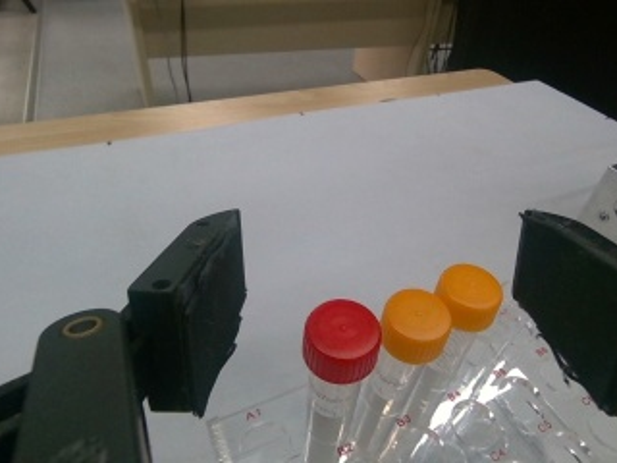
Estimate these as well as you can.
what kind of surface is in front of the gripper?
a white-topped table with wooden edging
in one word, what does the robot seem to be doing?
grasping
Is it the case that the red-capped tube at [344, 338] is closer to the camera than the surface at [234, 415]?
Yes
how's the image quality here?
it's a bit soft and grainy, with fairly dim indoor light and some glare on the clear plastic.
